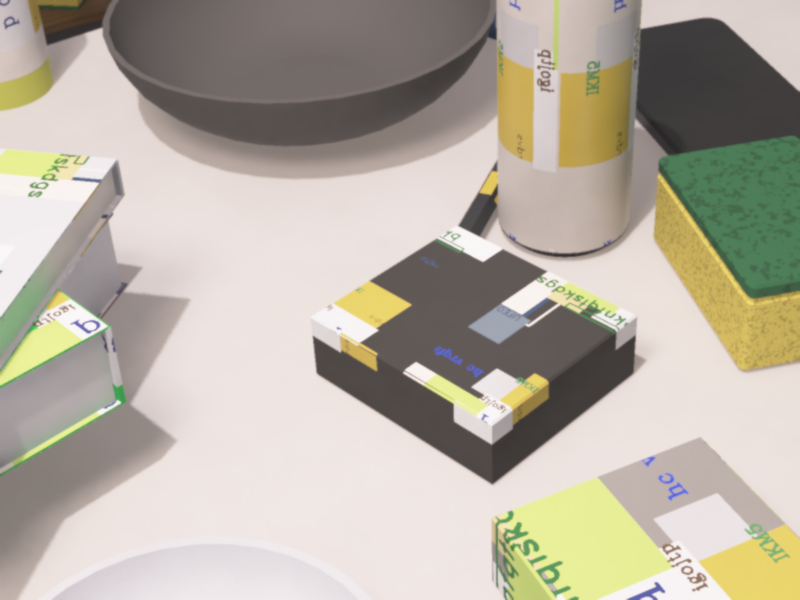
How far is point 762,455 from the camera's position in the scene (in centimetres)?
47.8

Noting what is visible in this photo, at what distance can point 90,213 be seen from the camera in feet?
1.576

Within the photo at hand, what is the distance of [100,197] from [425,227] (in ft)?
0.509

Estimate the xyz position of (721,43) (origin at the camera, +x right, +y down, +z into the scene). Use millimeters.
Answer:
(155, -123, 693)

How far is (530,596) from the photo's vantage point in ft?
1.351

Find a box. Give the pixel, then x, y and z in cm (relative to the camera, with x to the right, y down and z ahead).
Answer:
(475, 350), at (2.5, 1.7, 48.5)

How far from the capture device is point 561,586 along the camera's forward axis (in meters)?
0.399

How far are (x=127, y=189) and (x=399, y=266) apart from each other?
0.527 feet

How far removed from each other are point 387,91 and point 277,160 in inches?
2.85

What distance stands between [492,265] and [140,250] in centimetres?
15.5

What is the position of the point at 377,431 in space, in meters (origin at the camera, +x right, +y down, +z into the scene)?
(-0.008, 0.045, 0.496)

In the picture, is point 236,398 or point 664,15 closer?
point 236,398

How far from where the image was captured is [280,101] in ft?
1.927

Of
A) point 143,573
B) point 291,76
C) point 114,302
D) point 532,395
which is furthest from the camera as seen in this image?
point 291,76

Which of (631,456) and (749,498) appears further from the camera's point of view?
(631,456)

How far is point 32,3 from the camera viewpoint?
2.226 ft

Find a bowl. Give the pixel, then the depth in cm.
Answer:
[295,62], 70.7 cm

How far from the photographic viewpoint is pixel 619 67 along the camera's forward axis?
0.524 metres

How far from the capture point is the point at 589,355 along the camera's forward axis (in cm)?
48.4
